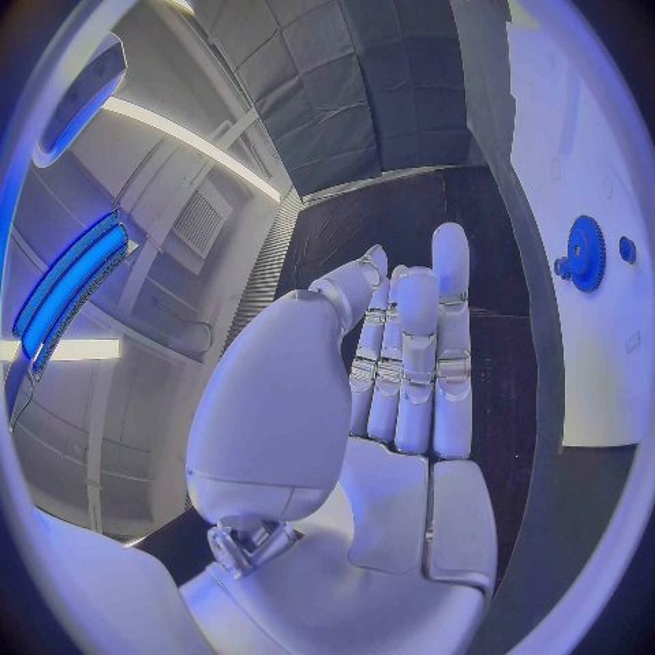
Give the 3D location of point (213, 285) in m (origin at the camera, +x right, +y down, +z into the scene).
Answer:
(-1.235, -0.369, 1.719)

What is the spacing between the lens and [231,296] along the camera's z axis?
5.786 feet

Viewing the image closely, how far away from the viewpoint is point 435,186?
0.828 meters

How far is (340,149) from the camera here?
88.3cm

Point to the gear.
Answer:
(586, 251)

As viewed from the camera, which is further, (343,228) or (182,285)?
(182,285)

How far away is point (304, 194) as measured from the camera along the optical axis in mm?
1205

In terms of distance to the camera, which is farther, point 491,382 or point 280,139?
point 280,139

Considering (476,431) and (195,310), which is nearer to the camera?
(476,431)

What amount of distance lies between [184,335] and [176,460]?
97.9cm

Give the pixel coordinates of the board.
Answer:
(579, 123)

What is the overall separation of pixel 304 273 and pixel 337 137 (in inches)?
27.09

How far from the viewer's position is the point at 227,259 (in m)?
1.761

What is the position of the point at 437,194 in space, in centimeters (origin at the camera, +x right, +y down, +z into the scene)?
(58.4, -59.0, 81.3)

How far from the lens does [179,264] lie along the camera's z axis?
1.449 m

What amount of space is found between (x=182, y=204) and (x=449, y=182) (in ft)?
6.416

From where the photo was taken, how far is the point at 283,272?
4.185 ft

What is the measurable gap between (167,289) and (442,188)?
2.284 meters

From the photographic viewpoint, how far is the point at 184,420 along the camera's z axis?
4.432 feet
